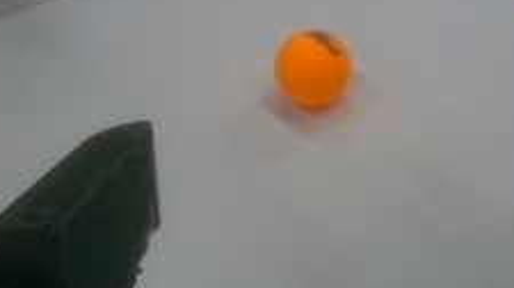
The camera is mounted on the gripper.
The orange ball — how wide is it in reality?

3.8 cm

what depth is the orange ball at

24.6 cm

